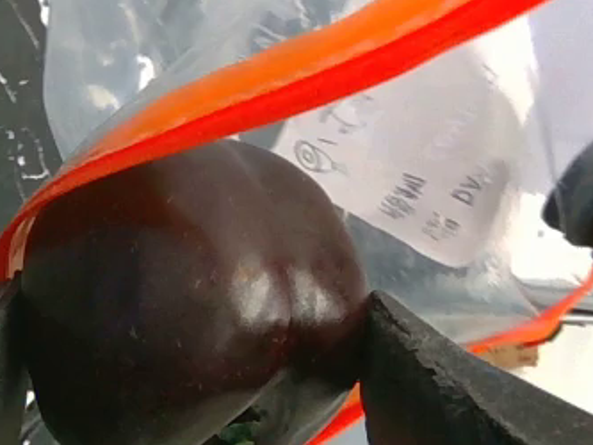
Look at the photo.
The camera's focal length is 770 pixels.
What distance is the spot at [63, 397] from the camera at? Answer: 12.0 cm.
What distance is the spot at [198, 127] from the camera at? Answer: 10.5 cm.
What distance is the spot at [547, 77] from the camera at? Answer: 11.5 cm.
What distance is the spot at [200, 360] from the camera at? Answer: 11.3 cm.
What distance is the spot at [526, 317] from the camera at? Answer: 14.3 cm.
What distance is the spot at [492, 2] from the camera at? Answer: 8.6 cm.
